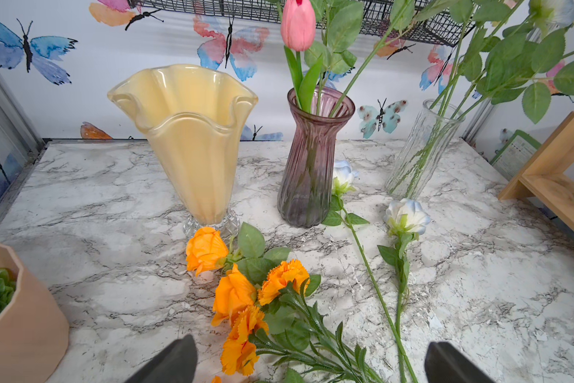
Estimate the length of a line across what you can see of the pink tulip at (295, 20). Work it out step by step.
Real size ≈ 3.5 cm
Endpoints: (282, 20), (315, 21)
Apparent size = √((315 − 282)² + (21 − 20)²) = 33 px
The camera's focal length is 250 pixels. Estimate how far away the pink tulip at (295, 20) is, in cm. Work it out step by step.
Distance from the camera = focal length × real size ÷ apparent size = 250 × 3.5 ÷ 33 = 26.5 cm
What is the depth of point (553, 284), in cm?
48.5
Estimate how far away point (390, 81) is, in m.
0.66
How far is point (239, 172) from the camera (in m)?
0.55
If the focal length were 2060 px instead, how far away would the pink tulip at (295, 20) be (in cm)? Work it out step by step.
Distance from the camera = focal length × real size ÷ apparent size = 2060 × 3.5 ÷ 33 = 218.5 cm
